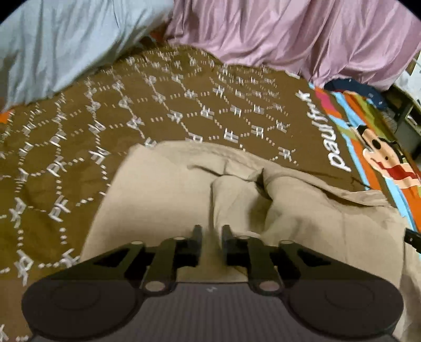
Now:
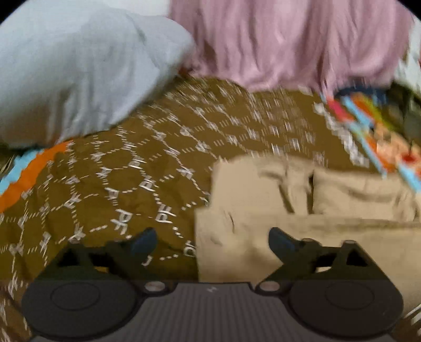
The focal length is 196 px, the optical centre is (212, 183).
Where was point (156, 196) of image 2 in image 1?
[58, 184]
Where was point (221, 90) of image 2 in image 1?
[191, 59]
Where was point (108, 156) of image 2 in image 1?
[37, 129]
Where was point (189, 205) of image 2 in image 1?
[84, 201]
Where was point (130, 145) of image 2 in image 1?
[61, 117]
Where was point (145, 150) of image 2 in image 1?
[71, 124]
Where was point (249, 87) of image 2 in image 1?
[227, 61]
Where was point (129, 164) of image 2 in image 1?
[50, 140]
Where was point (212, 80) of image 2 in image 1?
[185, 47]
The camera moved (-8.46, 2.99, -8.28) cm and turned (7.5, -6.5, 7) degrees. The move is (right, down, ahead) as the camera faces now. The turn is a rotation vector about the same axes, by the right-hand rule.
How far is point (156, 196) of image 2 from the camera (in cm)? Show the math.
In image 1: (58, 184)
Lens distortion: too large to triangulate
Estimated depth ≈ 29.2 cm
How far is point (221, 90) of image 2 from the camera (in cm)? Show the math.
In image 1: (191, 59)
Lens distortion: too large to triangulate
Estimated depth ≈ 68.9 cm
